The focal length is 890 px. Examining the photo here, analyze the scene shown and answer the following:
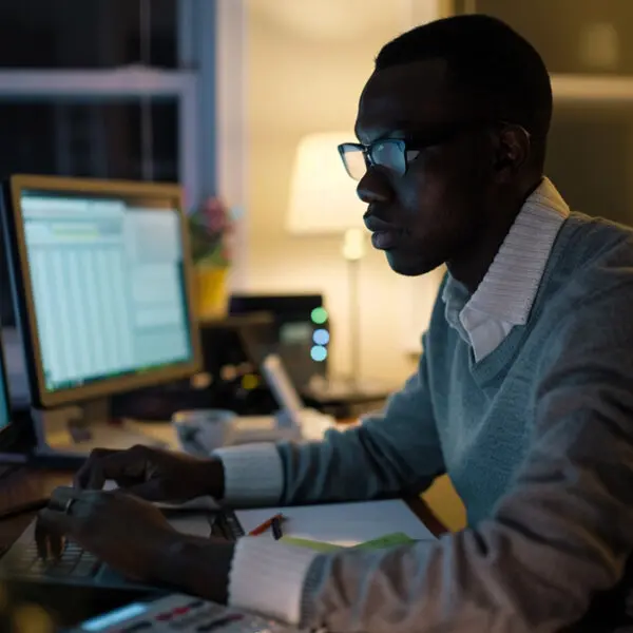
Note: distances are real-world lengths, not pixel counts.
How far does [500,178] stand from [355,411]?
99cm

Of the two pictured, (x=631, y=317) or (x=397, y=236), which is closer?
(x=631, y=317)

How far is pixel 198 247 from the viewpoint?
225 centimetres

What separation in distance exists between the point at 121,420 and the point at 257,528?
0.74 m

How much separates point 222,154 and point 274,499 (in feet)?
4.51

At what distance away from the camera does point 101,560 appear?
2.93ft

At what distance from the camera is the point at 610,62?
2.64 m

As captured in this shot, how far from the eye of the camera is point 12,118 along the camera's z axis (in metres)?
2.58

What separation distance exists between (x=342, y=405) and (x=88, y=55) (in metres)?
1.35

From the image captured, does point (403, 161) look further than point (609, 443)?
Yes

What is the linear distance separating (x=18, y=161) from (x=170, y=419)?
3.96 feet

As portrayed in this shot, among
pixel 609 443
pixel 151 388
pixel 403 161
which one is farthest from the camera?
pixel 151 388

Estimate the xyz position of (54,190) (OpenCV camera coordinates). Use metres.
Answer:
(-0.43, -0.21, 1.45)

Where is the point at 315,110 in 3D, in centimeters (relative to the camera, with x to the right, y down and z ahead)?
(0, -57, 243)

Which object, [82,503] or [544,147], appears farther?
[544,147]

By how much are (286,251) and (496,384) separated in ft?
4.73

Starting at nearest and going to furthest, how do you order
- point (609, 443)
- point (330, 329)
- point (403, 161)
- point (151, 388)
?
point (609, 443)
point (403, 161)
point (151, 388)
point (330, 329)

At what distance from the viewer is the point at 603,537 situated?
2.53 feet

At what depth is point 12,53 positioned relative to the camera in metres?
2.55

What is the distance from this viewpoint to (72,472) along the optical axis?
1.43m

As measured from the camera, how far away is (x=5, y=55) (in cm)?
255

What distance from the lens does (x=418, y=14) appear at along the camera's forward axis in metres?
2.43

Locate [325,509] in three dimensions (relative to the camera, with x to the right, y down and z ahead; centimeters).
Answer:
(1, 27, 124)
